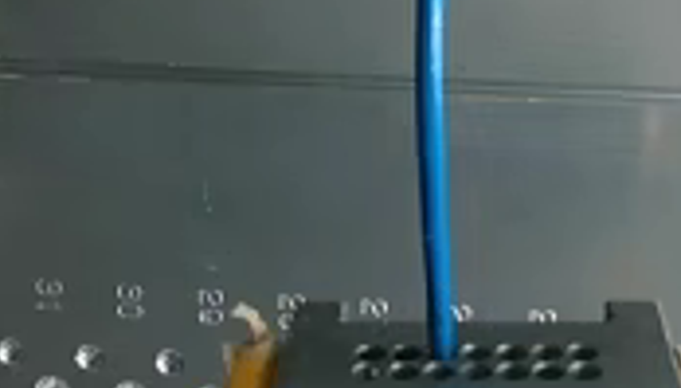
> Let me know the depth of pixel 225,311.
286 millimetres
> What's the distance to pixel 561,303 from the camera position?
268 millimetres
> I want to know how far pixel 491,158 is from the camera.
265 millimetres
